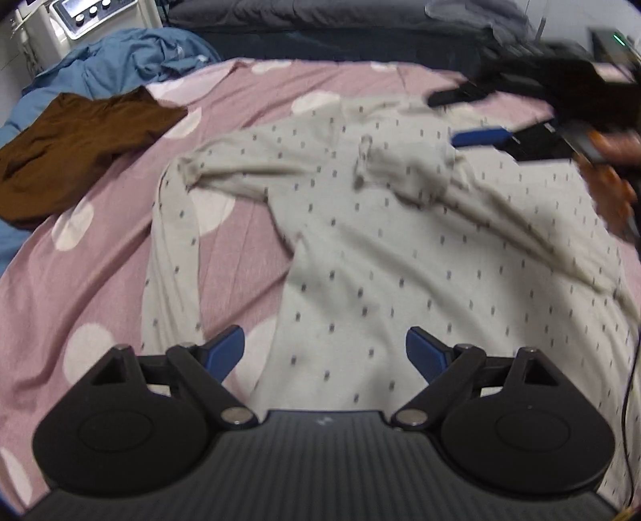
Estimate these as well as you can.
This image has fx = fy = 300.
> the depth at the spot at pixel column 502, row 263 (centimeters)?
25.6 cm
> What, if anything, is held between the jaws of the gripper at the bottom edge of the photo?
The gripper's jaws are open and do not appear to be holding anything.
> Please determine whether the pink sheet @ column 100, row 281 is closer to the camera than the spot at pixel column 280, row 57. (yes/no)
yes
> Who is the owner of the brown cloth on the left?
The photo does not show who owns the brown cloth.
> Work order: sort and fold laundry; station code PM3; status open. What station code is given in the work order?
Station code PM3
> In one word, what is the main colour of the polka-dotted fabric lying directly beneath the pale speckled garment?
Pink
